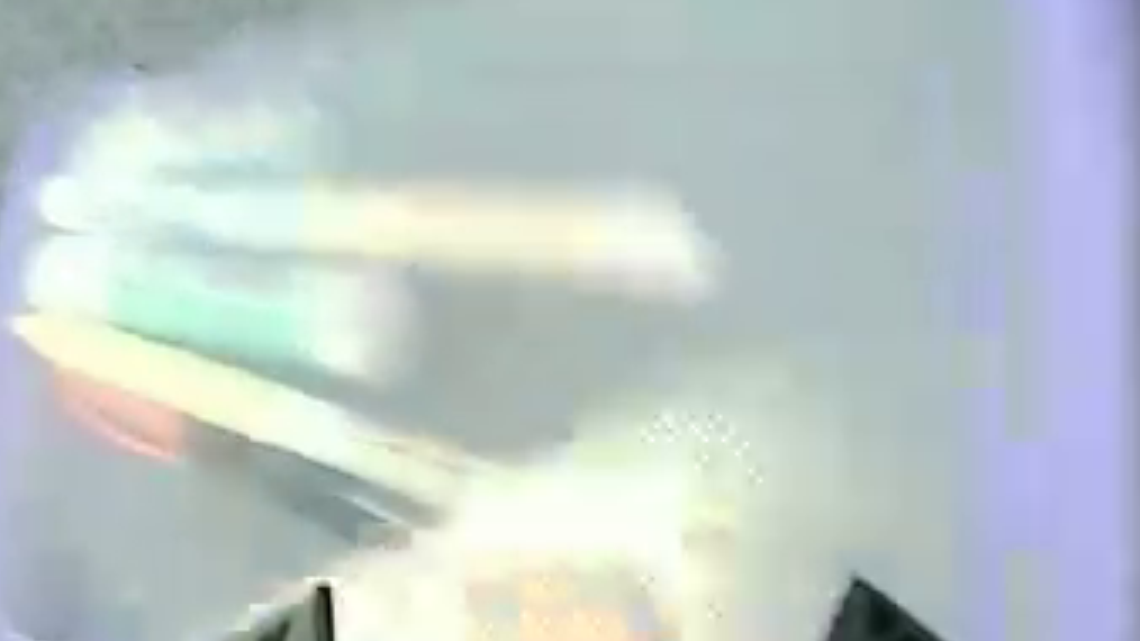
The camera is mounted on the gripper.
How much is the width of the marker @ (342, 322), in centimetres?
2.0 centimetres
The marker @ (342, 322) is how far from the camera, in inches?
12.4 inches
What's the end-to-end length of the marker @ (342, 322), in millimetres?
84 millimetres
